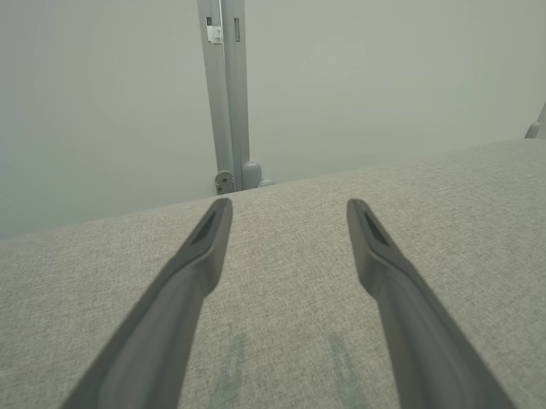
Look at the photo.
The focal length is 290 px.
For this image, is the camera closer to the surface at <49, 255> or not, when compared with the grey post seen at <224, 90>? yes
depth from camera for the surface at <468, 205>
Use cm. 24.8 cm
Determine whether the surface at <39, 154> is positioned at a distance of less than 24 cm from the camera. no
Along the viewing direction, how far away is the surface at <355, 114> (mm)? 632 mm
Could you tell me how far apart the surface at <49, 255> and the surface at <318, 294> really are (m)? 0.187 m
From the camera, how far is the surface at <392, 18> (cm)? 54.0 cm
